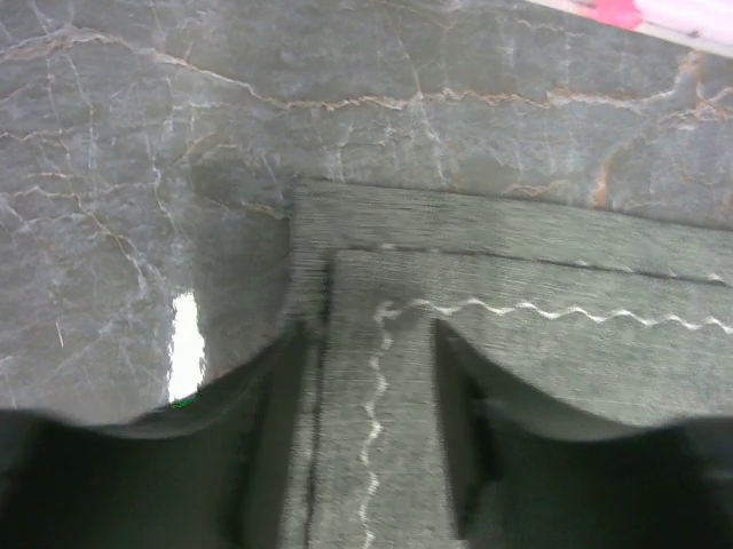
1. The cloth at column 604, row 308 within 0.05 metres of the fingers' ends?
No.
